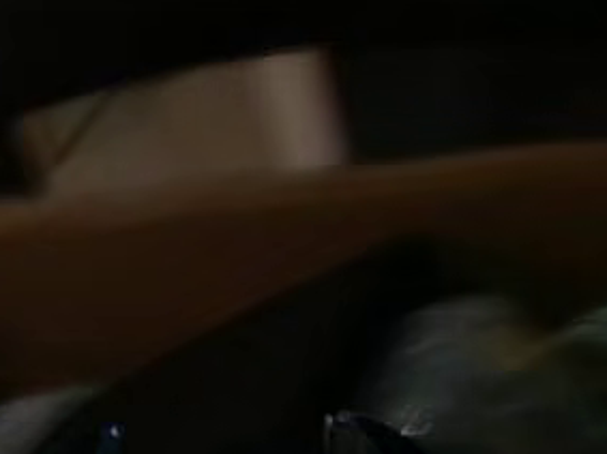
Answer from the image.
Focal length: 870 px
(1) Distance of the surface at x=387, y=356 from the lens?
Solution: Approximately 31.3 cm.
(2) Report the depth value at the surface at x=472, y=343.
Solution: Approximately 30.9 cm.
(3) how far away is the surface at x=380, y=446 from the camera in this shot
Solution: Approximately 10.2 cm.
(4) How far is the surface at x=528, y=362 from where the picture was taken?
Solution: Approximately 30.0 cm.
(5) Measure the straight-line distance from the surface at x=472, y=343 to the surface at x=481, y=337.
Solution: Approximately 0.4 cm.
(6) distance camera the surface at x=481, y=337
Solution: Approximately 31.1 cm.
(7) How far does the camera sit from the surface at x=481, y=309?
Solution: Approximately 32.4 cm.
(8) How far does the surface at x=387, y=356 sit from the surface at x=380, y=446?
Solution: Approximately 21.3 cm.
